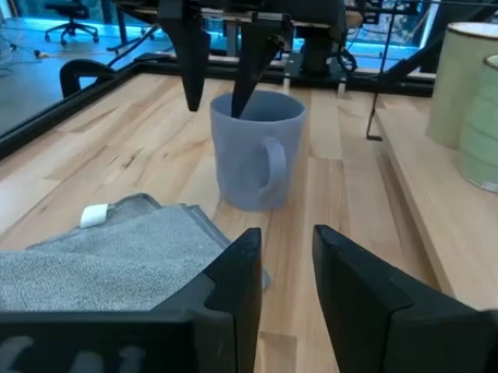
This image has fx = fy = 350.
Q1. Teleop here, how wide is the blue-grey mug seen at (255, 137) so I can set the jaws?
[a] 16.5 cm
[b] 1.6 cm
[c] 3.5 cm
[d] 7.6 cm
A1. d

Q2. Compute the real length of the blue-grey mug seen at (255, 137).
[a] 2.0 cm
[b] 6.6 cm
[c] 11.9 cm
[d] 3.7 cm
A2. c

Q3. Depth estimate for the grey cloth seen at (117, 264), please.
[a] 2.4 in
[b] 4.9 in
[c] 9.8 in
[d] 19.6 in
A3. c

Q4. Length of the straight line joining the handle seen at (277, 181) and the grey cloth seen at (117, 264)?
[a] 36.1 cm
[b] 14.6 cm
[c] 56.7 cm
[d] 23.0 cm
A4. b

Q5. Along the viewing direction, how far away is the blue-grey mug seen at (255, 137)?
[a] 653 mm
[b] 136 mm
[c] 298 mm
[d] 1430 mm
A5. c

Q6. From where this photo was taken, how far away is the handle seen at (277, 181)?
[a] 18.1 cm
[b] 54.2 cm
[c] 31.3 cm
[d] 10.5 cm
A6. c

